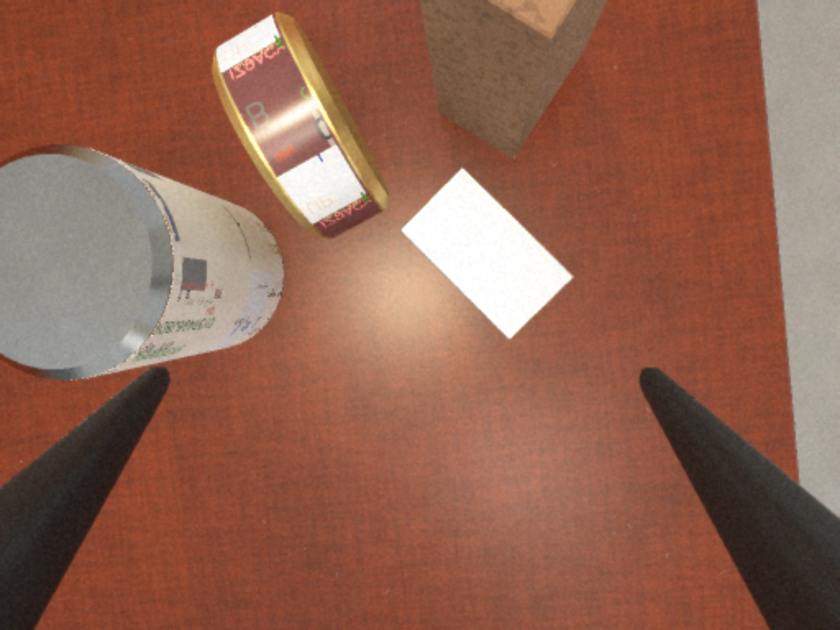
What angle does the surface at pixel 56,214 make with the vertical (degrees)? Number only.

90

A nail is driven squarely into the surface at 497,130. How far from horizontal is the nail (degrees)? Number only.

0

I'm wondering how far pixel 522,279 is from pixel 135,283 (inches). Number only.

6.2

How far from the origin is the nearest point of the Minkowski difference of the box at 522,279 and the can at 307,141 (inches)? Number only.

0.6

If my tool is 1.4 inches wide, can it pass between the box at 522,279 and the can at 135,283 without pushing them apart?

Yes

